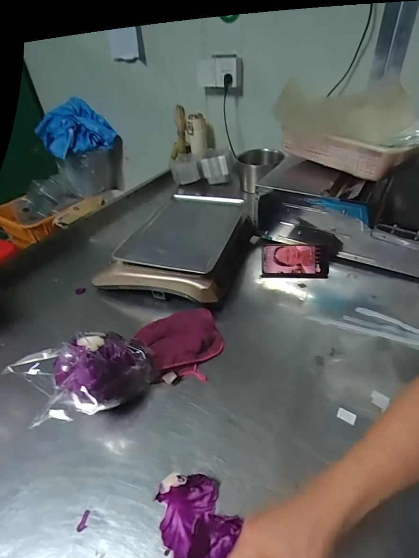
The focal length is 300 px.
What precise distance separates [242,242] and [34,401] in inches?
24.58

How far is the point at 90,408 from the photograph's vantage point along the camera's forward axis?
46.4 centimetres

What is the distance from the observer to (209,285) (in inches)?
25.30

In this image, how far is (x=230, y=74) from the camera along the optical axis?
103.1cm

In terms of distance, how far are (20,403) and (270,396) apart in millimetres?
450

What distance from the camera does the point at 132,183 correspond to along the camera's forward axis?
1.826m

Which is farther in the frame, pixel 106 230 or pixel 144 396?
pixel 106 230

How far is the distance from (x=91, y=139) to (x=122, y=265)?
1142 millimetres

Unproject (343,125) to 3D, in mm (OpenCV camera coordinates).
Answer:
(371, -424, 835)

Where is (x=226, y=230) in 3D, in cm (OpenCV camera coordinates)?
(4.5, -13.0, 80.9)

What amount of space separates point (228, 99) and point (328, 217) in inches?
28.98

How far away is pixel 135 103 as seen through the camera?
1.575m

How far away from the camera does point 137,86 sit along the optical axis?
1.455 m

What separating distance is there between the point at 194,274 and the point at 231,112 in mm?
909

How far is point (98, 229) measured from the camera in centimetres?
100.7

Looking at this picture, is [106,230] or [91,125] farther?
[91,125]

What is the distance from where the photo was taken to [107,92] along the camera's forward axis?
158.7cm

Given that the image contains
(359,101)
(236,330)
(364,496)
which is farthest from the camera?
(359,101)

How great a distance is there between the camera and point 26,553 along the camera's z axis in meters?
0.389

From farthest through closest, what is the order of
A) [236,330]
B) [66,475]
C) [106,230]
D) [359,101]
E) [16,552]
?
[106,230] → [359,101] → [236,330] → [66,475] → [16,552]

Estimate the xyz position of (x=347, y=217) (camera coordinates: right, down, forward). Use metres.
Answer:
(0.322, -0.143, 0.705)

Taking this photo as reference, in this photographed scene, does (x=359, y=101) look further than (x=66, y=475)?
Yes

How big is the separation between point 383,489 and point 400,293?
0.523 metres
